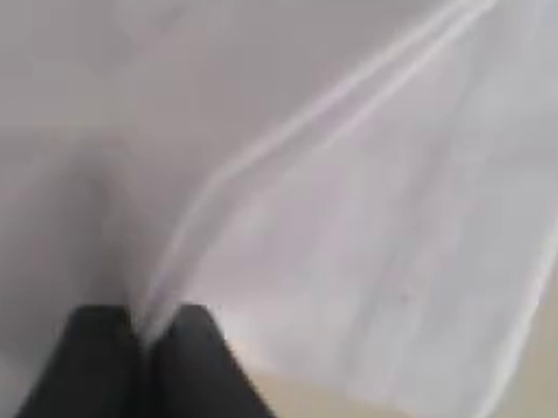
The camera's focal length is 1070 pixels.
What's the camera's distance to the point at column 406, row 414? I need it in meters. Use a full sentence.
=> The camera sees the point at column 406, row 414 at a depth of 0.189 m.
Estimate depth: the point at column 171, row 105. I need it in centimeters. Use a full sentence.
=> From where the picture was taken, the point at column 171, row 105 is about 16.5 cm away.
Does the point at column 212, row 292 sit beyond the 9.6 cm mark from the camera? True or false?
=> true
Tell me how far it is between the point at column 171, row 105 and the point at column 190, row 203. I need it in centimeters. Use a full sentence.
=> The distance of the point at column 171, row 105 from the point at column 190, row 203 is about 1.6 cm.
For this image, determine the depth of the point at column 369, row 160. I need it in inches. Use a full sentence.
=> The camera is separated from the point at column 369, row 160 by 6.8 in.
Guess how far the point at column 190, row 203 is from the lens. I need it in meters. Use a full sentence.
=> Looking through the camera, the point at column 190, row 203 is about 0.169 m away.
